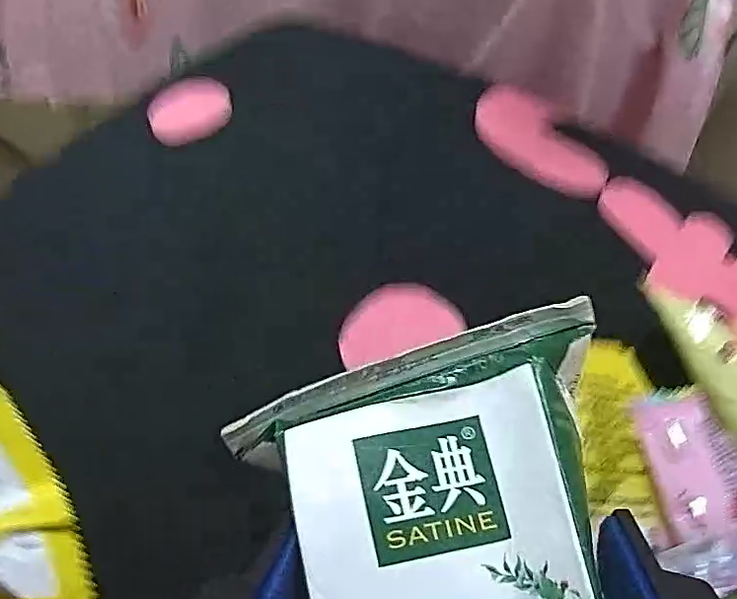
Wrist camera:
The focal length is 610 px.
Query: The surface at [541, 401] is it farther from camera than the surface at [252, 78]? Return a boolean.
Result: False
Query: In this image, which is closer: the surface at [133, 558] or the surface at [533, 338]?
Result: The surface at [533, 338].
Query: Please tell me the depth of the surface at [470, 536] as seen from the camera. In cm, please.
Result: Approx. 9.9 cm.
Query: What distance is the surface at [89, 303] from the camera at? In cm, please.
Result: Approx. 20.3 cm.
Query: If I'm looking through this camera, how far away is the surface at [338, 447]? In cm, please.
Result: Approx. 11.4 cm.
